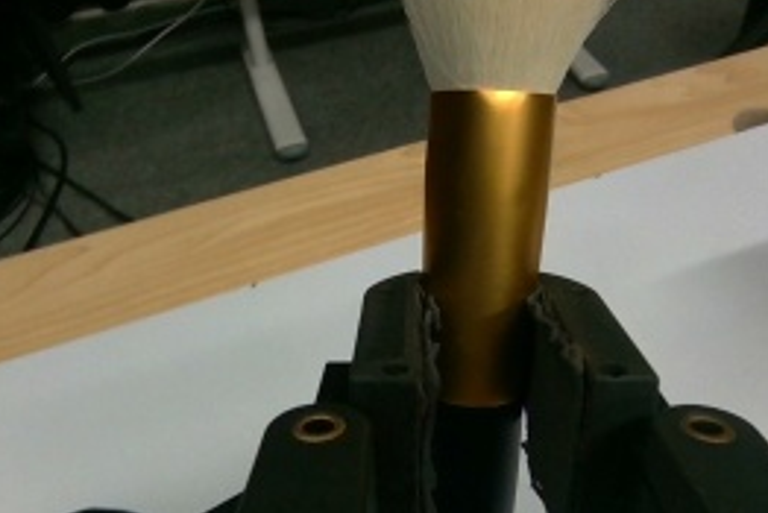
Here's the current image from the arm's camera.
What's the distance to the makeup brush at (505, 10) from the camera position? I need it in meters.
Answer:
0.074 m
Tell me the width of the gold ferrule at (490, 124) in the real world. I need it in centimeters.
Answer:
1.6 cm
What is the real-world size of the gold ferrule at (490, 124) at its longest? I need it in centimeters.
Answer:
4.1 cm
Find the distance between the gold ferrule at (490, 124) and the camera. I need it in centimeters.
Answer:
7.7 cm
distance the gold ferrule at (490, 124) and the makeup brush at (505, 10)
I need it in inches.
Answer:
0.5 in
